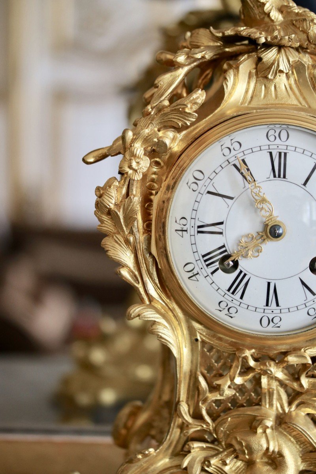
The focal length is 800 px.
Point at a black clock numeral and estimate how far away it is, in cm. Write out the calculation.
Location: (214, 257)
Edges: (207, 267), (224, 243)
Span in pixels = sqrt((224 - 207)**2 + (267 - 243)**2) = 29 px
Physical span ~ 1.6 cm
Distance = focal length * physical span / span in pixels = 800 * 1.6 / 29 = 44.1 cm
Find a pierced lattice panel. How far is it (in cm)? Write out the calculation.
Location: (221, 368)
Edges: (202, 343), (245, 406)
Span in pixels = sqrt((245 - 202)**2 + (406 - 343)**2) = 76 px
Physical span ~ 4.4 cm
Distance = focal length * physical span / span in pixels = 800 * 4.4 / 76 = 46.3 cm
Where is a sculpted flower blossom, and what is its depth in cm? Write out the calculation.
Location: (134, 163)
Edges: (130, 177), (138, 147)
Span in pixels = sqrt((138 - 130)**2 + (177 - 147)**2) = 31 px
Physical span ~ 1.7 cm
Distance = focal length * physical span / span in pixels = 800 * 1.7 / 31 = 43.9 cm
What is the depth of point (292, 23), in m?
0.453
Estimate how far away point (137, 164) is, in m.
0.443
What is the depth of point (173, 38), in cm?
64.8
